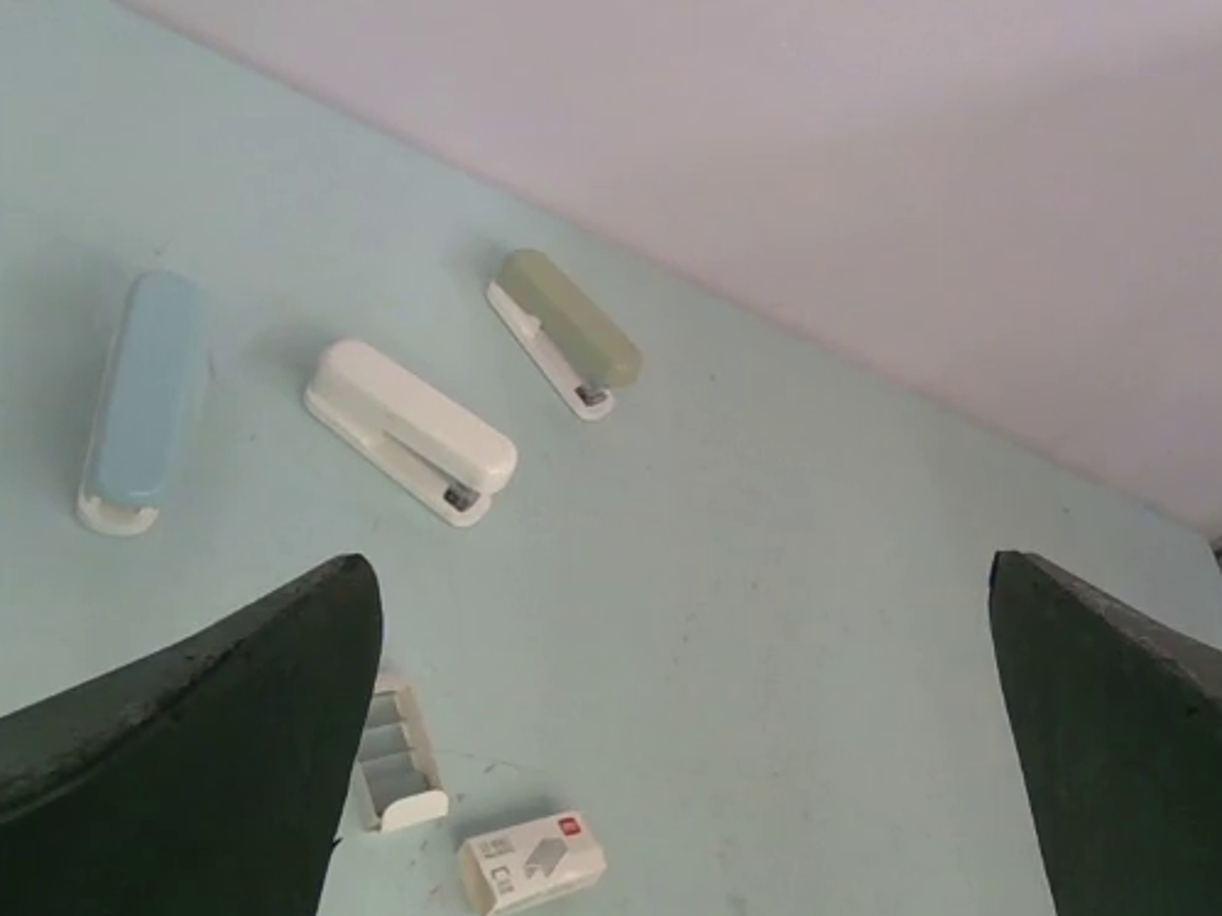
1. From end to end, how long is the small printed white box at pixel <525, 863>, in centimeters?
Approximately 5.6 cm.
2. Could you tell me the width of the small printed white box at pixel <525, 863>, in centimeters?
Approximately 3.1 cm.
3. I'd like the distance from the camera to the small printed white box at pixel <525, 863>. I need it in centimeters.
Approximately 42.3 cm.
